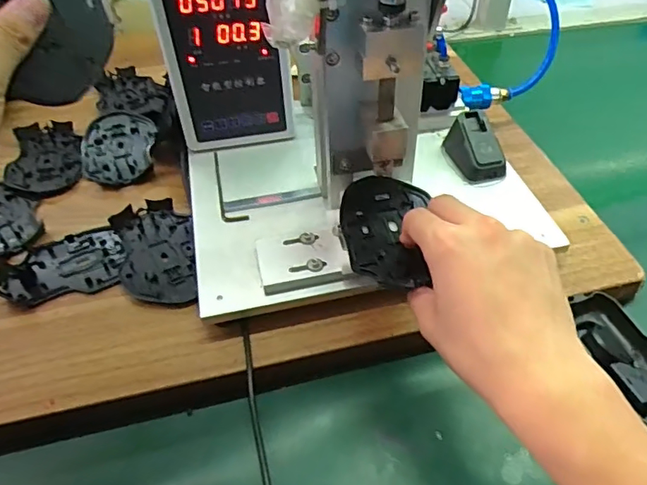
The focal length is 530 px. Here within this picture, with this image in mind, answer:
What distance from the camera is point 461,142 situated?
1.624 ft

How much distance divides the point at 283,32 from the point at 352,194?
0.134 metres

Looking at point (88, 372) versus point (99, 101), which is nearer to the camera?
point (88, 372)

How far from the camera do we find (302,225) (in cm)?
45.6

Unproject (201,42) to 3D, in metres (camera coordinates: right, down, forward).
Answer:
(-0.106, -0.175, 0.470)

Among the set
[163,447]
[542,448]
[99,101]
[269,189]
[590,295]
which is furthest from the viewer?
[99,101]

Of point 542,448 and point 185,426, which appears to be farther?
point 185,426

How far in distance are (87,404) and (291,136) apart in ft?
1.017

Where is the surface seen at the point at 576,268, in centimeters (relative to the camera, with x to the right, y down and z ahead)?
(21.6, 2.3, 44.3)

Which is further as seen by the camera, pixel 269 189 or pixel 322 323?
pixel 269 189

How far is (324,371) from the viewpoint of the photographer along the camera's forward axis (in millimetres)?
408

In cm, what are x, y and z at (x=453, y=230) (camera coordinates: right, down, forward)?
(7.3, -0.7, 29.4)

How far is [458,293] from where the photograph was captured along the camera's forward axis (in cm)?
28.4

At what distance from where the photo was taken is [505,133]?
582 mm

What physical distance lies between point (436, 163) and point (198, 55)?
0.241 meters

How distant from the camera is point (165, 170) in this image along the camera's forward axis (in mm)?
569

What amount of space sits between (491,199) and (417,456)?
0.231 meters

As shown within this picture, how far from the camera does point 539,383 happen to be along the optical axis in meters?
0.252

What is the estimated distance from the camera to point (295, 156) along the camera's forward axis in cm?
53.2

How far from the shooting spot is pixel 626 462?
0.232 metres

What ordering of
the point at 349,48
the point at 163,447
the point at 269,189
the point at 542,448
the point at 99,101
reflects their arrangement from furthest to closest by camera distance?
the point at 99,101 > the point at 269,189 > the point at 163,447 > the point at 349,48 > the point at 542,448

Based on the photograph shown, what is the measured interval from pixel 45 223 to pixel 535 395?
43.6 centimetres

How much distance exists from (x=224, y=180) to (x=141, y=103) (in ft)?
0.669
